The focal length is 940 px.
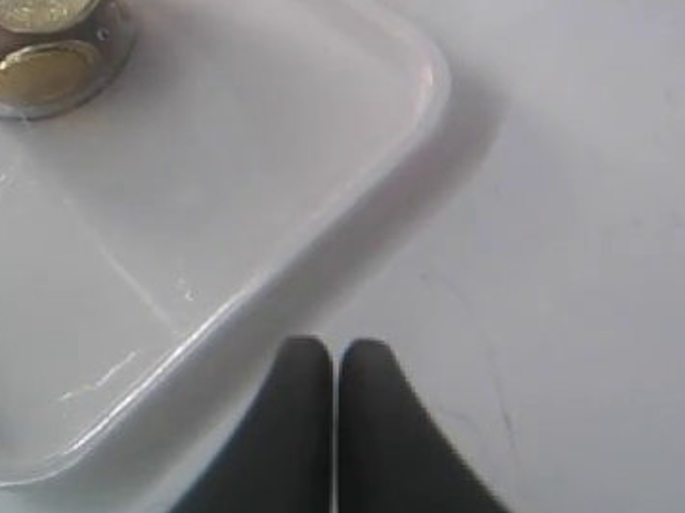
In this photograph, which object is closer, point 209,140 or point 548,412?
point 548,412

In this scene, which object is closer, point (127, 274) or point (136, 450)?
point (136, 450)

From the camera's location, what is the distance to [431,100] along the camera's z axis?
287mm

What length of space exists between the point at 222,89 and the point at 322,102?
3.6cm

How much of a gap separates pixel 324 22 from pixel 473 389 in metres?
0.139

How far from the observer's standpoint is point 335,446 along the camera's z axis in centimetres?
10.0

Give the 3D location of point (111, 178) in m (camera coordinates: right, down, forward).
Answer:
(-0.075, -0.025, 0.306)

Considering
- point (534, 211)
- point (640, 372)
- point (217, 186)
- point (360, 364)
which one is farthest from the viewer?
point (217, 186)

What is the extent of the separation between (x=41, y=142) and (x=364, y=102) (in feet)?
0.372

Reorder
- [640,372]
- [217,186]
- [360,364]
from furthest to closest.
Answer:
[217,186]
[640,372]
[360,364]

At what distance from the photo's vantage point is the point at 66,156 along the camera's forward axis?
31.5 cm

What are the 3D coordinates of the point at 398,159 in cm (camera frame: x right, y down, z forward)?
(1.7, -2.9, 28.0)

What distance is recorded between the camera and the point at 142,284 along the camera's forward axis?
0.933 feet

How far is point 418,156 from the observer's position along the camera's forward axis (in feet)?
0.927

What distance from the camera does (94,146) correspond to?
1.030 ft

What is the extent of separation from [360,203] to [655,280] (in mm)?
84

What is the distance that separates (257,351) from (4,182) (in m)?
0.116

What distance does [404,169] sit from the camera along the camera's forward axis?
0.282m

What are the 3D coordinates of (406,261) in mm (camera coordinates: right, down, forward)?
(18, 1, 269)

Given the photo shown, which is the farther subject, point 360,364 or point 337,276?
point 337,276

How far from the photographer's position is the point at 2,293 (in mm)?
295

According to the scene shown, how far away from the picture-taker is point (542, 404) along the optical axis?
0.242 m

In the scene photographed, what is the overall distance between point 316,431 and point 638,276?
0.580ft
